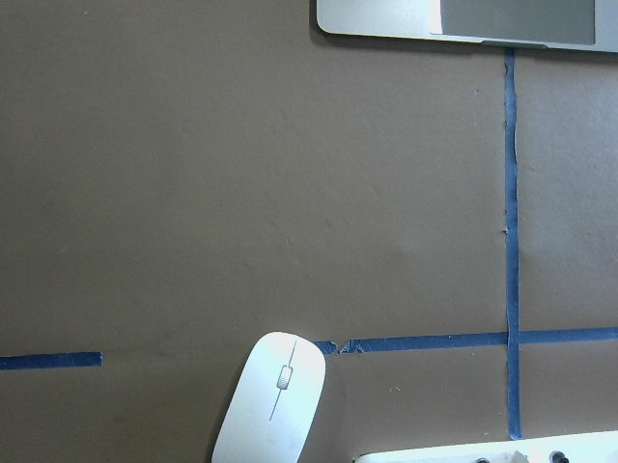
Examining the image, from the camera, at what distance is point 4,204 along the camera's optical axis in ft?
1.00

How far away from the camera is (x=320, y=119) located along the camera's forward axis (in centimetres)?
33.1

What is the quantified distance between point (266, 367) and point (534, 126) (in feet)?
0.90

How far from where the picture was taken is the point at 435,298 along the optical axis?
34.1cm

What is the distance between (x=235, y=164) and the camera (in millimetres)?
324

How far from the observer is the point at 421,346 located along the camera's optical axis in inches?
13.37

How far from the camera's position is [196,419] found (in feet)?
1.05

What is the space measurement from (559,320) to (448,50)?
0.23m

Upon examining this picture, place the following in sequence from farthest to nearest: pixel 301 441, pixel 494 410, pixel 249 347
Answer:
pixel 494 410 > pixel 249 347 > pixel 301 441

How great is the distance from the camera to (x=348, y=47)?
1.095 ft

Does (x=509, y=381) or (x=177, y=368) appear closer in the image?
(x=177, y=368)

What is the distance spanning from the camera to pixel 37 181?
0.31 m

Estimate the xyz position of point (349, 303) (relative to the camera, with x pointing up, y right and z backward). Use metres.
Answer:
(-0.051, 0.029, -0.333)

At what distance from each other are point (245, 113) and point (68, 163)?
128 millimetres

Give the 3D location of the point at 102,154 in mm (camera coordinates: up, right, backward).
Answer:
(55, -144, -313)

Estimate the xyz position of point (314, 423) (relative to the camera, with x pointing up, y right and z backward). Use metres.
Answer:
(-0.139, 0.004, -0.330)

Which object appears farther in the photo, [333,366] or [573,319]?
[573,319]

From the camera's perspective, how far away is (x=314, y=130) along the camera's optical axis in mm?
331

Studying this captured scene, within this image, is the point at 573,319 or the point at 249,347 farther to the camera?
the point at 573,319

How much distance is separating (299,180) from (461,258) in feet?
0.45

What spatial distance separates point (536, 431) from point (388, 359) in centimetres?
13.3

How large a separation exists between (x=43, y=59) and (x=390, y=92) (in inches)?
9.70

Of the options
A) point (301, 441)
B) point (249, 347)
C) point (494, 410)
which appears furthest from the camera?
point (494, 410)
